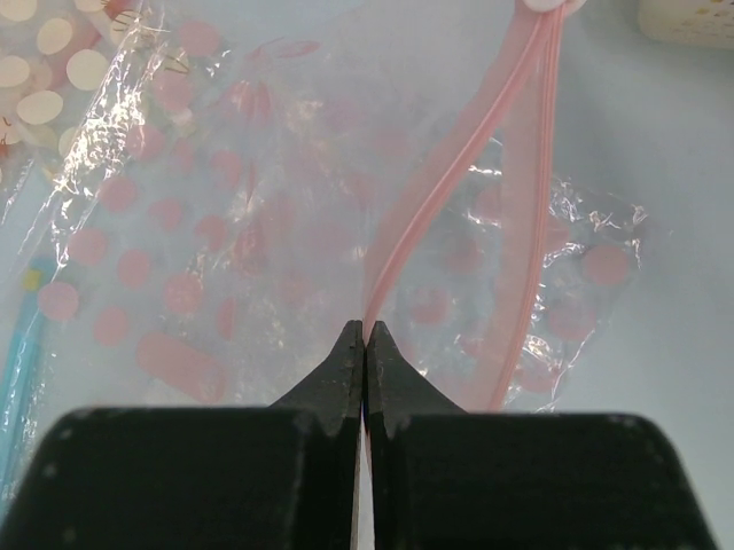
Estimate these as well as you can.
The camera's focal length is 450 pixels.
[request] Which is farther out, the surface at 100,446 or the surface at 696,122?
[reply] Of the two, the surface at 100,446 and the surface at 696,122, the farther is the surface at 696,122.
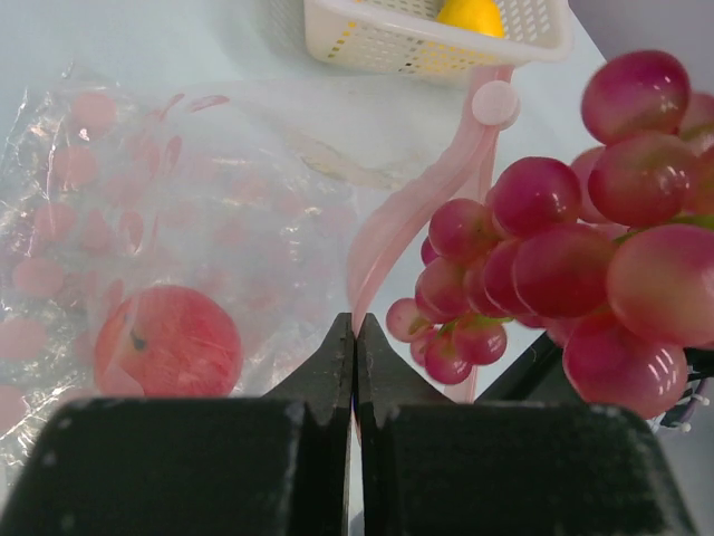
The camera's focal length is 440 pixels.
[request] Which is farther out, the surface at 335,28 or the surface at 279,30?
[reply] Of the two, the surface at 335,28 and the surface at 279,30, the farther is the surface at 279,30.
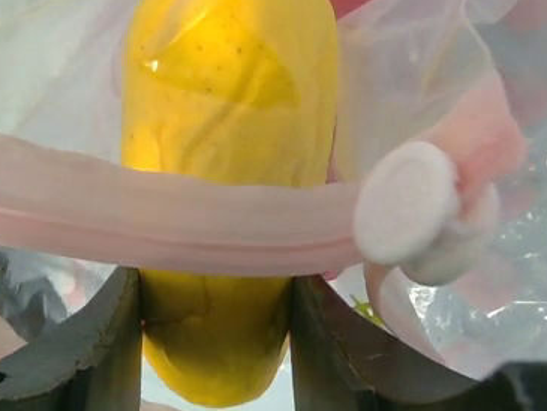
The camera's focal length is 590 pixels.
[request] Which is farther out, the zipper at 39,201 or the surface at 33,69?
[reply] Of the two, the zipper at 39,201 and the surface at 33,69, the farther is the surface at 33,69.
